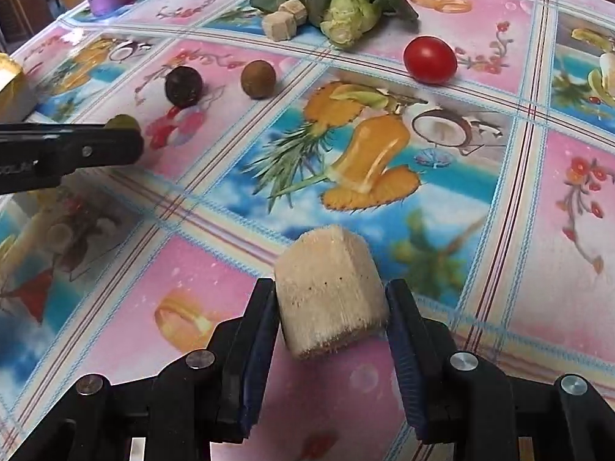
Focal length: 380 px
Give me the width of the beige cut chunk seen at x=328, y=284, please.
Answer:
3.0 centimeters
